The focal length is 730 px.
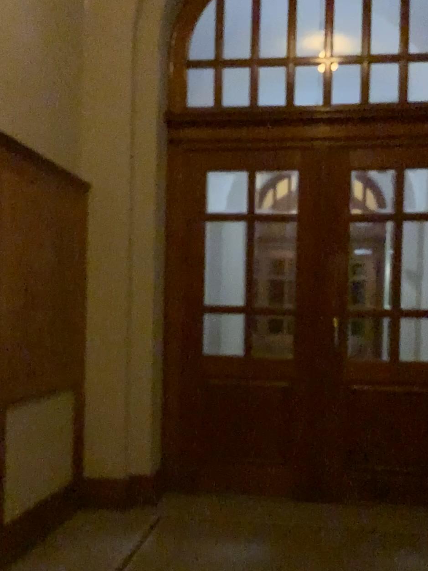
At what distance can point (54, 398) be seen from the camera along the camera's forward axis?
15.2 ft

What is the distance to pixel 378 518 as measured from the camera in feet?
15.7

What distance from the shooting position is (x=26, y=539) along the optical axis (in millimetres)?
4085

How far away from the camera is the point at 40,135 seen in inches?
174

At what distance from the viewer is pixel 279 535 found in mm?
4385

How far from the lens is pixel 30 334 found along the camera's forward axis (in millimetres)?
4152
